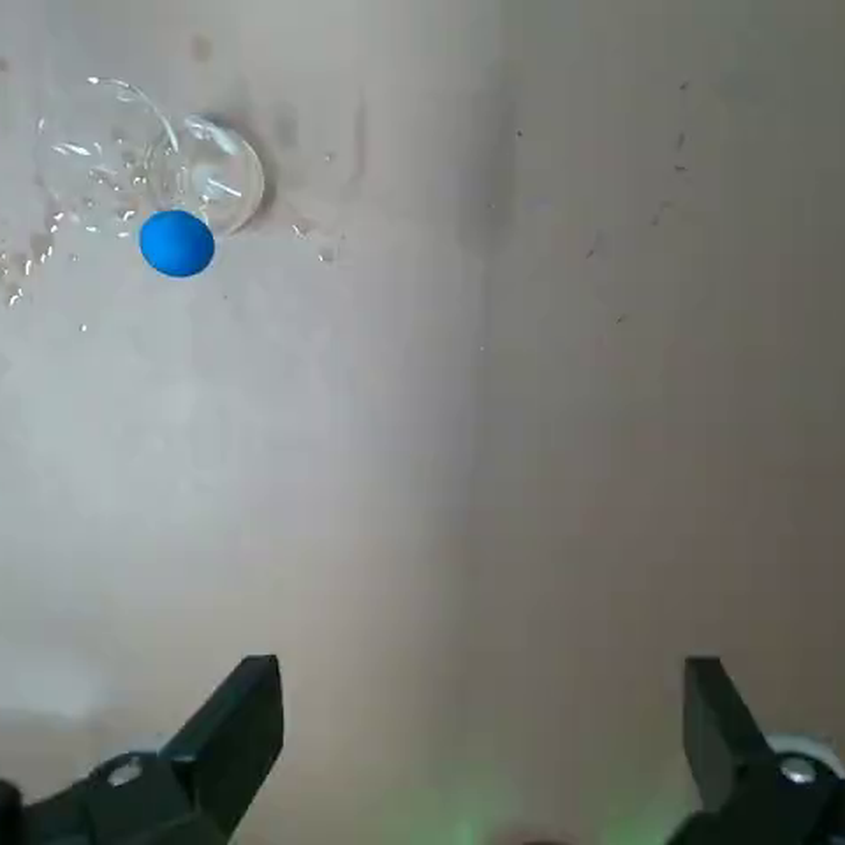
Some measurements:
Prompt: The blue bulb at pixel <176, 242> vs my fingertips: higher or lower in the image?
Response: higher

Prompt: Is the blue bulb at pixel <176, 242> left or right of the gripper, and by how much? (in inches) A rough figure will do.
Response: left 6 in

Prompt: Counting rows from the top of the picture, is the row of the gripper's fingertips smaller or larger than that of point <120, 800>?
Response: smaller

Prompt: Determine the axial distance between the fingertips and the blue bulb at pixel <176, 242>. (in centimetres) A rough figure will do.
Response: about 19 cm

